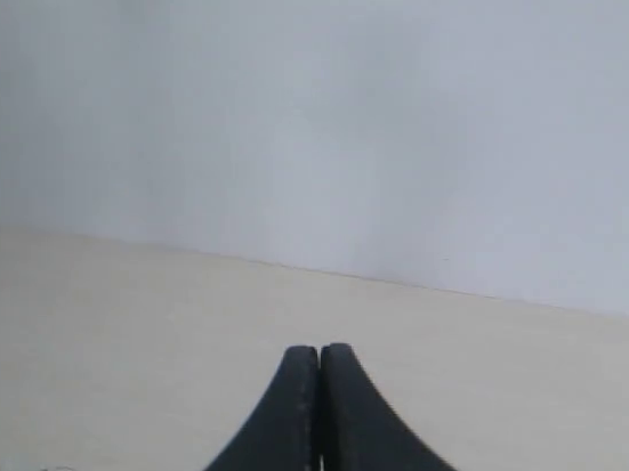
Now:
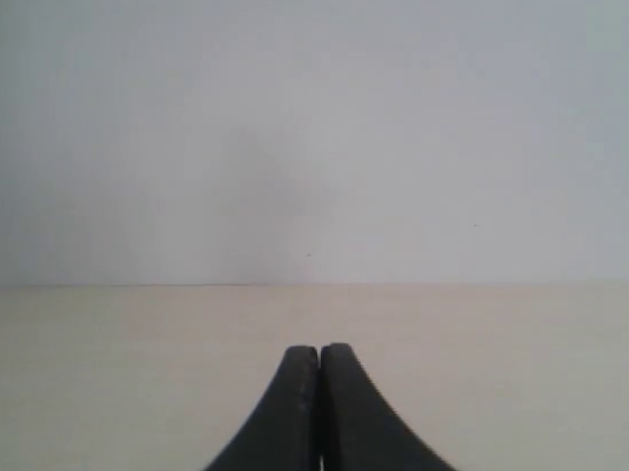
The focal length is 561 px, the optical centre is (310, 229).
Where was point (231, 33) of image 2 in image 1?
[401, 19]
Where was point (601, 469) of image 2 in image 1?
out of view
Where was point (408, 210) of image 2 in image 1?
[582, 238]
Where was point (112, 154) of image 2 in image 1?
[256, 137]
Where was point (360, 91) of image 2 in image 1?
[548, 98]
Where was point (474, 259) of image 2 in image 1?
out of view
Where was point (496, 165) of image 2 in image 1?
out of view
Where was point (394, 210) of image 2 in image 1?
[564, 236]
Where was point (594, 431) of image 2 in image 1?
out of view
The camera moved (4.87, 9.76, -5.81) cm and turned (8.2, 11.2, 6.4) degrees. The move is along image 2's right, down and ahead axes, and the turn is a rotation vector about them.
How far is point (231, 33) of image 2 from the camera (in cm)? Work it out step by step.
Same point in image 1: (401, 19)
Lens distortion: small
Corrected for the turn = (401, 19) rotated by (-8.2, -11.2, -6.4) degrees = (271, 106)
Shift in y = 106 − 33 = 73 px
Pixels from centre = 106 − 229 = -123 px
Depth = (focal length × move down − pixels from centre × move ahead) / shift = (561 × 9.76 − (-123) × (-5.81)) / 73 = (5475.36 − 714.63) / 73 = 4760.73 / 73 = 65.2 cm
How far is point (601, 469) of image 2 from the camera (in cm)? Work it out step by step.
Same point in image 1: out of view, so can't triangulate
Estimated depth ≈ 41.1 cm
